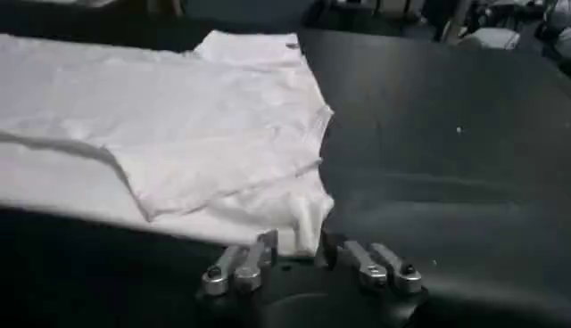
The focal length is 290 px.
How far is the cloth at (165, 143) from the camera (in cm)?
32.6
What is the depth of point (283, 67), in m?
0.501
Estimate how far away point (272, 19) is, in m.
3.284
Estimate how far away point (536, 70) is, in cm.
55.1
